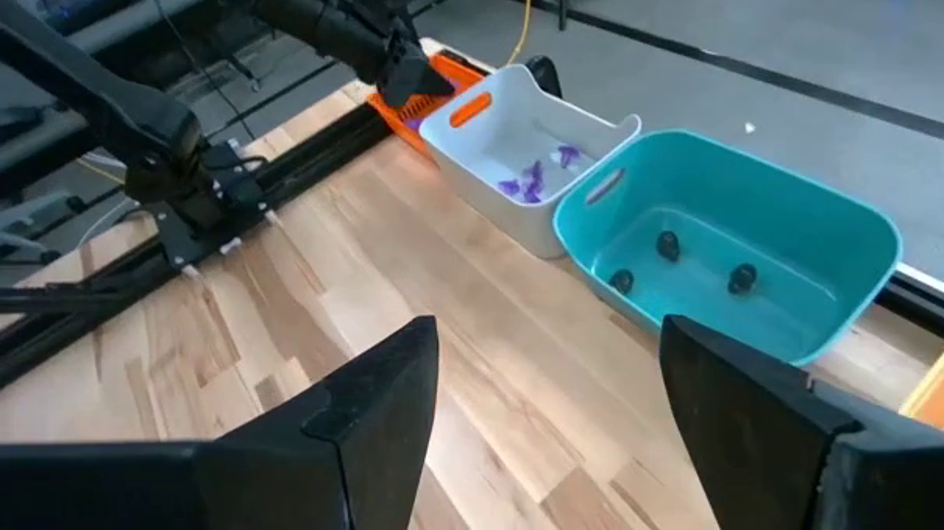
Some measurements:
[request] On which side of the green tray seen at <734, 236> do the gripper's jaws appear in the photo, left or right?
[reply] left
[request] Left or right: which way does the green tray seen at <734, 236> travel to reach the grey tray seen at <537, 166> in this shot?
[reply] left
